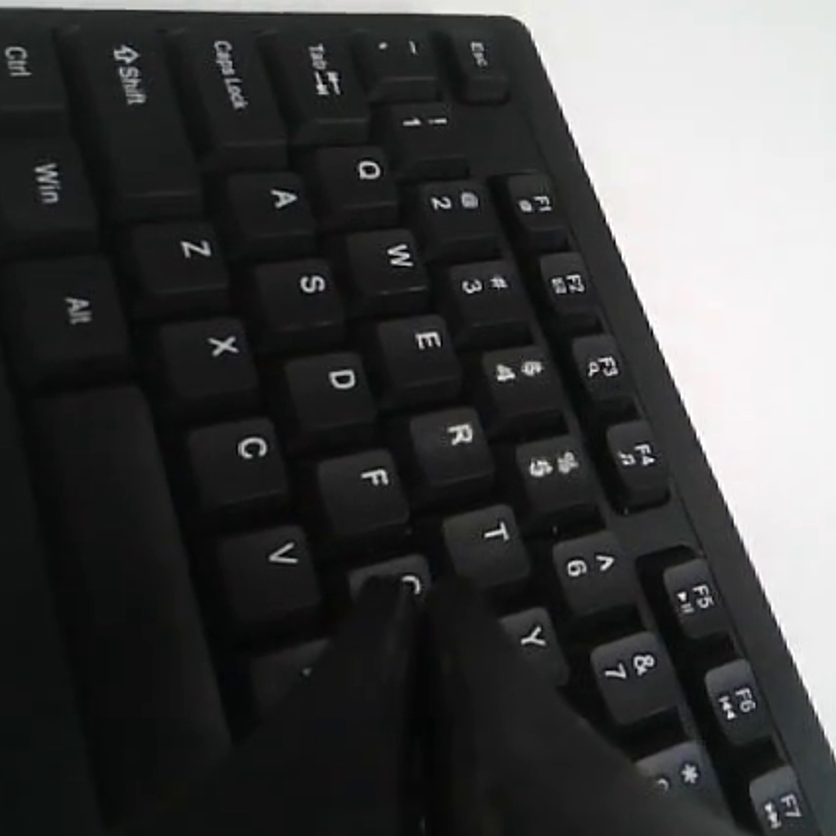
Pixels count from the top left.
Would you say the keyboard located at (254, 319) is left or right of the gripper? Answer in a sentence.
In the photo, the keyboard is found to the left of the gripper.
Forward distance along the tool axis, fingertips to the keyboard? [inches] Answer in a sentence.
In the gripper's forward direction, the gap from the tips to the keyboard measures 2.5 inches.
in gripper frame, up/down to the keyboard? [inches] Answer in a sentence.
In tool coordinates, the vertical delta from the gripper's pointing axis to the keyboard is 1.3 inches up.
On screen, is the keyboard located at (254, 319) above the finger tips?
Yes.
